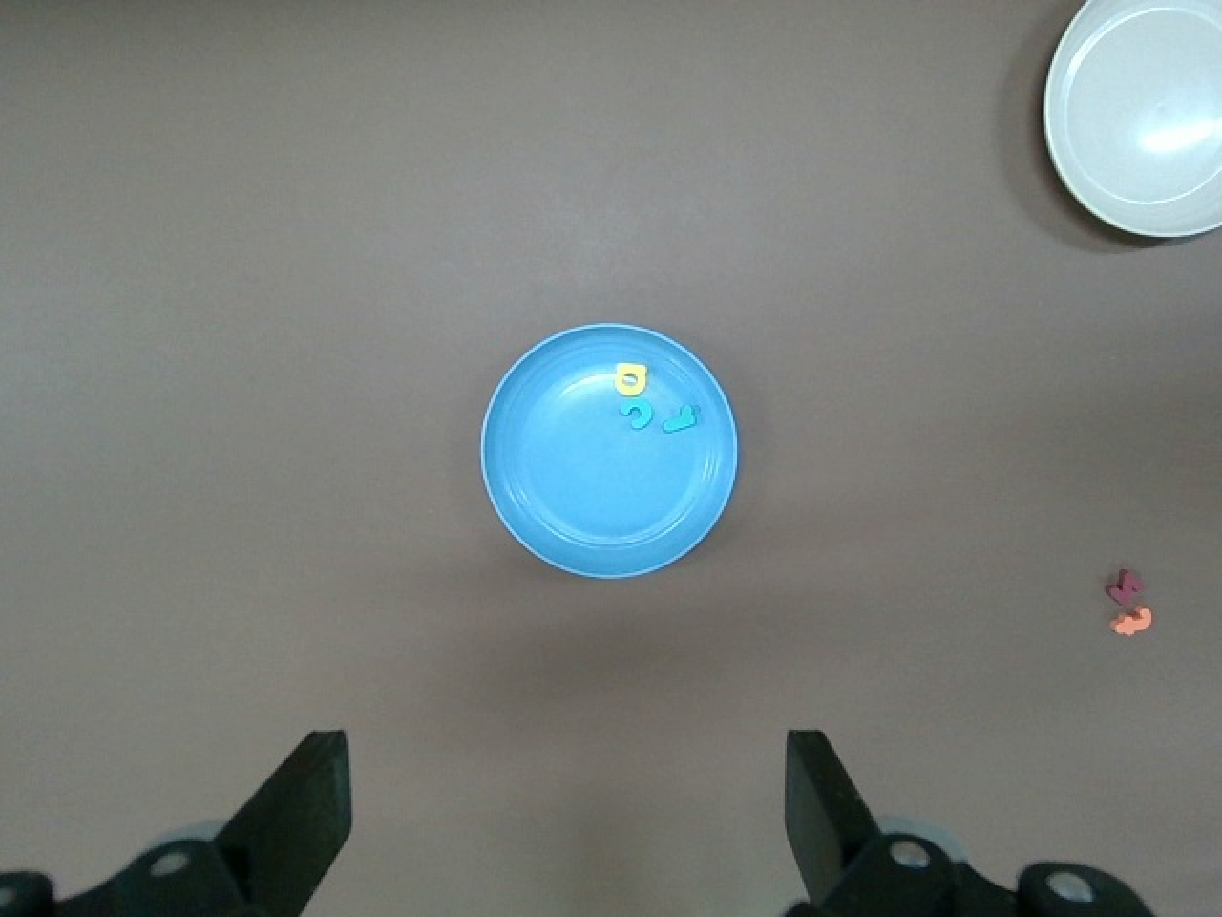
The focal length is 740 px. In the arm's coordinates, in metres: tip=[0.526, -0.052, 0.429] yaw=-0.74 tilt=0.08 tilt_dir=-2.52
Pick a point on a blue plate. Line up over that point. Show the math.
Blue plate: at (608, 457)
Going straight down, the gripper lands at: (612, 455)
Gap right in the image ≈ -0.004 m
Gap up in the image ≈ -0.002 m
Image right, in the arm's axes = (cos(yaw), sin(yaw)) = (cos(-0.74), sin(-0.74)) = (0.738, -0.674)
Image up, in the arm's axes = (-sin(yaw), cos(yaw)) = (0.674, 0.738)
Move = gap right * image right + gap up * image up = -0.004 * (0.738, -0.674) + (-0.002) * (0.674, 0.738) = (-0.004, 0.001) m
New position = tip + move = (0.526, -0.052) + (-0.004, 0.001) = (0.522, -0.051) m
Distance to move = sqrt((-0.004)^2 + 0.001^2) = 0.004 m
Lined up to begin with (within 0.02 m)? 0.004 < 0.02, so yes
